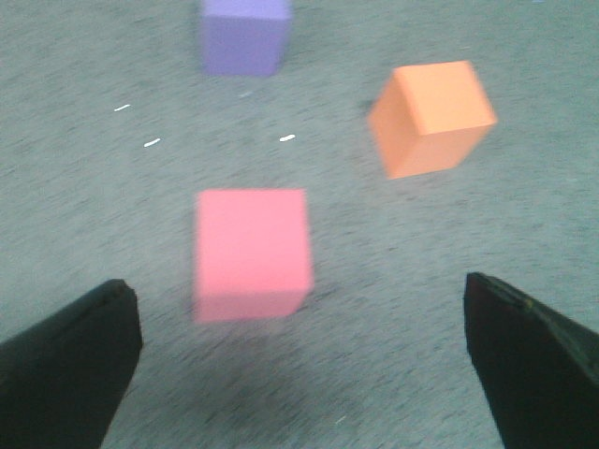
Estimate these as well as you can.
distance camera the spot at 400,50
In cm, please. About 43.6 cm.
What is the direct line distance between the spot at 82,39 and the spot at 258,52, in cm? About 14.1 cm.
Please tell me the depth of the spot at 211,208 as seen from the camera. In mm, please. About 257 mm.
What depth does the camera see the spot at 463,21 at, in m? About 0.473 m.
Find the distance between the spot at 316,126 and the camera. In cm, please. About 37.5 cm.
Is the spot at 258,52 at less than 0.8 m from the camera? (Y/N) Y.
